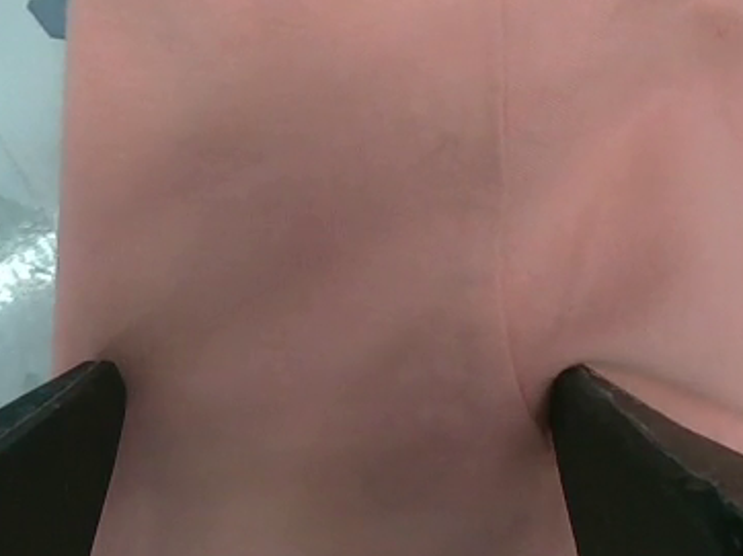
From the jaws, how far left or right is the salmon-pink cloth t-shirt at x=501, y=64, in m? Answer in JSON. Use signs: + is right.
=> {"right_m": 0.032}
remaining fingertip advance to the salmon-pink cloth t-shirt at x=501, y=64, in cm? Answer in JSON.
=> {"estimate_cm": 4.3}
